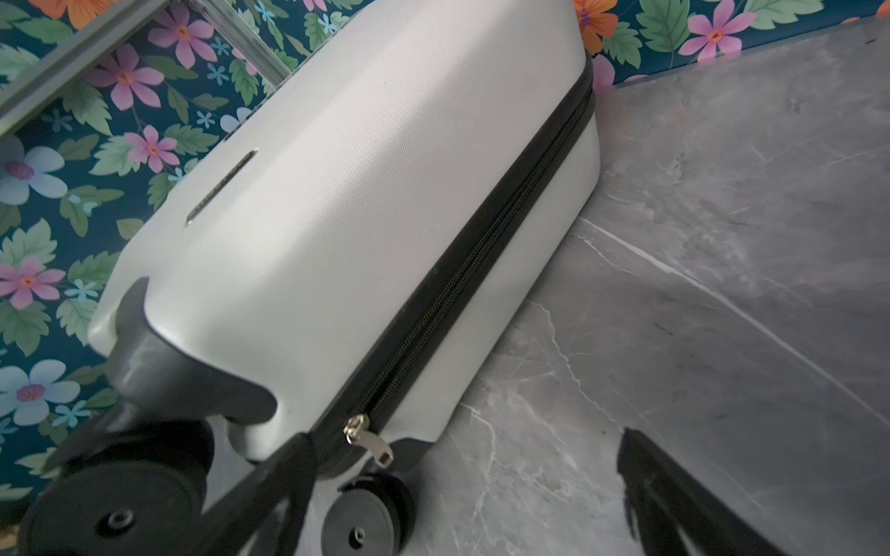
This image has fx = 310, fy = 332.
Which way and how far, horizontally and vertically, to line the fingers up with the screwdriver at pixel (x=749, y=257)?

not in this picture

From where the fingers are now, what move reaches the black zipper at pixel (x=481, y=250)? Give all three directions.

13 mm right, 3 mm up, 132 mm forward

